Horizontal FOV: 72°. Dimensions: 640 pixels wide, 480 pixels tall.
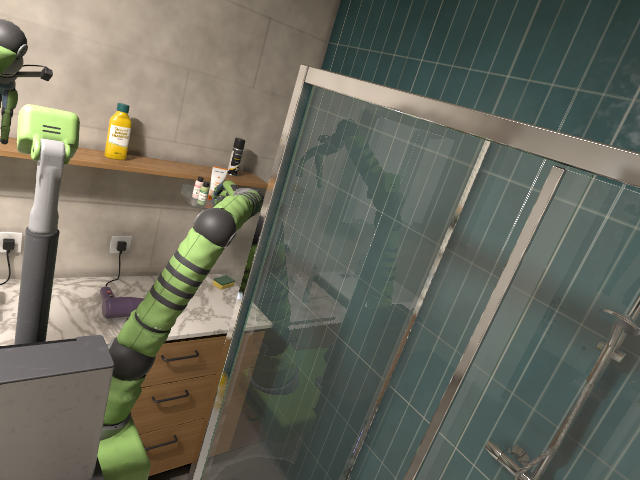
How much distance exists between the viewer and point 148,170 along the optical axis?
166.9 centimetres

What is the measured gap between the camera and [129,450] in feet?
3.551

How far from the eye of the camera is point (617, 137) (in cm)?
117.9

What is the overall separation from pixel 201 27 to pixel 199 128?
0.397 meters

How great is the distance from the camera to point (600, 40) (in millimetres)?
1216

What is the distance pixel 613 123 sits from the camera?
3.894ft

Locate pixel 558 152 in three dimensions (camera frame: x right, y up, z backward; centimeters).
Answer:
(29.0, 10.7, -53.6)

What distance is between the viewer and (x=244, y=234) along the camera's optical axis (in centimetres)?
228.7

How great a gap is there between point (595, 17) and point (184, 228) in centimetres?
173.2

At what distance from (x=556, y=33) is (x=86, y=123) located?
63.66 inches

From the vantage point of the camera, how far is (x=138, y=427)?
1803 mm

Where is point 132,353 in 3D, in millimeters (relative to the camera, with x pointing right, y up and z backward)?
(-461, -279, -1082)

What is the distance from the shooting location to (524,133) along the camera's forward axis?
1.865ft

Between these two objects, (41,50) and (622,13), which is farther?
(41,50)

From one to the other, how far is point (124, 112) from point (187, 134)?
320 mm

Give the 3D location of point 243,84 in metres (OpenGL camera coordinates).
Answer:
(-0.336, 0.683, -1.935)

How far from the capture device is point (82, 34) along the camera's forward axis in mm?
1518

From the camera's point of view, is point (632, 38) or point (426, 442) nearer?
point (426, 442)

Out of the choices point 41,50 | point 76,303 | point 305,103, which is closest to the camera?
point 305,103

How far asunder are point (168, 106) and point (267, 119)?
0.469 m

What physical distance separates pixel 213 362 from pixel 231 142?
984mm

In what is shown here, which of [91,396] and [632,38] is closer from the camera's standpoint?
[91,396]

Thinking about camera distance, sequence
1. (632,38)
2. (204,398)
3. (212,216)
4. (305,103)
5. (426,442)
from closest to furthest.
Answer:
(426,442), (305,103), (212,216), (632,38), (204,398)
